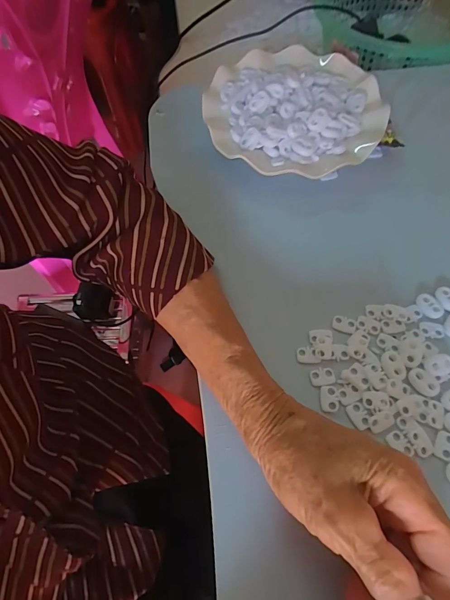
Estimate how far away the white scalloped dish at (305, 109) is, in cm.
34.9
